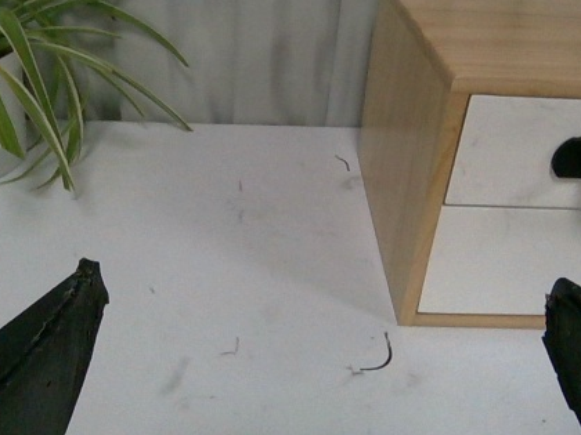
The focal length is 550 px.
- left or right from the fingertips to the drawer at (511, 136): right
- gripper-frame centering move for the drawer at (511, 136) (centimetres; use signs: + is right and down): (14, 9)
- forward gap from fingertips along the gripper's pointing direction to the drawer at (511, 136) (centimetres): 22
